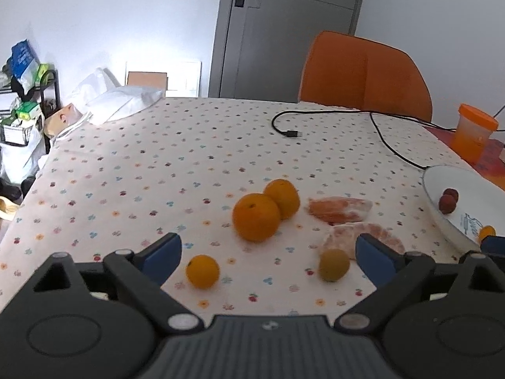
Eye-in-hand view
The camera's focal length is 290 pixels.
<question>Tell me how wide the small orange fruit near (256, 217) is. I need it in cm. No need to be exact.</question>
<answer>4 cm</answer>
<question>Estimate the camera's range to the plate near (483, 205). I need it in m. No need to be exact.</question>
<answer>0.35 m</answer>
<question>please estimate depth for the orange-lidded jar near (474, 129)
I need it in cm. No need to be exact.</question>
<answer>50 cm</answer>
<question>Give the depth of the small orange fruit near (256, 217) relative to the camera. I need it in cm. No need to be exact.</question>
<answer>24 cm</answer>
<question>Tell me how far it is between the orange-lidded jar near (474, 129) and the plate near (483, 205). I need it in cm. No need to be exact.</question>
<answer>23 cm</answer>
